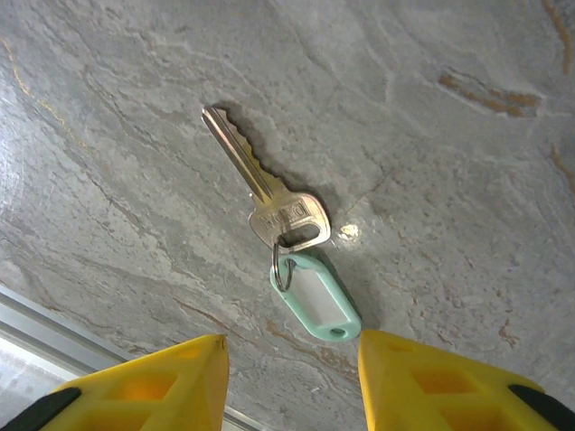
[request] Would the silver key at (266, 192) be farther from the viewpoint than the mint-green tag at (315, 296)?
[reply] nope
[request] Say the depth of the point at (71, 182). Tell me briefly.
[reply] 4.8 in.
[request] For this photo, is the point at (42, 210) or the point at (156, 392) closer to the camera? Answer in a sentence.
[reply] It looks like the point at (156, 392) is nearer.
[request] How far does the point at (196, 364) lie from the point of view of this shot? Tell me briefly.
[reply] Around 2.9 in.
[request] How far is it from the mint-green tag at (315, 296) over to the silver key at (266, 192)? Tell me briefly.
[reply] 1.8 in or so.
[request] Looking at this photo, is the point at (276, 349) or the point at (434, 224) farther from where the picture was taken? Tell me briefly.
[reply] The point at (276, 349), by depth.
[request] Report the point-to-point distance between the point at (156, 392) and the point at (276, 349). Answer in a sentence.
[reply] It's about 3.6 in.
